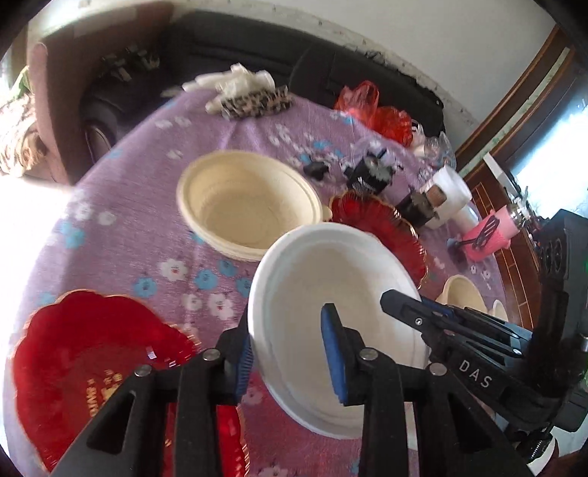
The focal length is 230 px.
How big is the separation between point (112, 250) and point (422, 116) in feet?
5.179

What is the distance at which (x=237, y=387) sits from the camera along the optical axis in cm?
6.6

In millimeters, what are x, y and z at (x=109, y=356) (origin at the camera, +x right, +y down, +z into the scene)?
(-155, 96, 129)

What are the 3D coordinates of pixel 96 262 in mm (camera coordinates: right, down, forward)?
(-192, 21, 163)

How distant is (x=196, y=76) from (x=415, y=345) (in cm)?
146.0

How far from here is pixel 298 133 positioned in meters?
0.406

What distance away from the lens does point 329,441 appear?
0.161 meters

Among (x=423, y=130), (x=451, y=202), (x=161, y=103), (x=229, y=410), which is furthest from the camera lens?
(x=423, y=130)

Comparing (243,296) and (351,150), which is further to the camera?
(351,150)

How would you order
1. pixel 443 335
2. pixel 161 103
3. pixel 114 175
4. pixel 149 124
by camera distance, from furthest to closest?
pixel 161 103, pixel 149 124, pixel 114 175, pixel 443 335

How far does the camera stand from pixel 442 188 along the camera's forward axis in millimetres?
350

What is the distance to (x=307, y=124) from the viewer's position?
435 mm

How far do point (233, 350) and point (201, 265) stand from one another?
0.151m

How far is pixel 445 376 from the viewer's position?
0.058m

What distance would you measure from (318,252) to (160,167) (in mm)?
230

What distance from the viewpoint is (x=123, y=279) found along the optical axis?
0.172m

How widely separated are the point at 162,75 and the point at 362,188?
1284 millimetres

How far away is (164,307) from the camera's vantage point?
0.179m

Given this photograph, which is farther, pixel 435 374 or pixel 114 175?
pixel 114 175

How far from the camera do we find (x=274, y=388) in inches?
3.54

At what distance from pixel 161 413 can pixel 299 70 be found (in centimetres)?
137.2

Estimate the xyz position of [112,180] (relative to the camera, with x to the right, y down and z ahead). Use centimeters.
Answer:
(-21.6, -7.2, 20.8)

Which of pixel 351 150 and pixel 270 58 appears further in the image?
pixel 270 58
